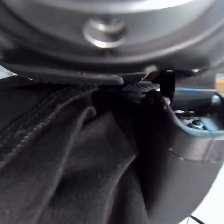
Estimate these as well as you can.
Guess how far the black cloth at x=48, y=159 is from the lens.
Its depth is about 50 millimetres.
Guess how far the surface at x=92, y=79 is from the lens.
Its depth is about 62 millimetres.
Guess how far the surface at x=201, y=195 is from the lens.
Its depth is about 63 millimetres.
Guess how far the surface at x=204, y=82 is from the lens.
Its depth is about 60 millimetres.
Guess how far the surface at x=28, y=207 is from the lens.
Its depth is about 39 millimetres.
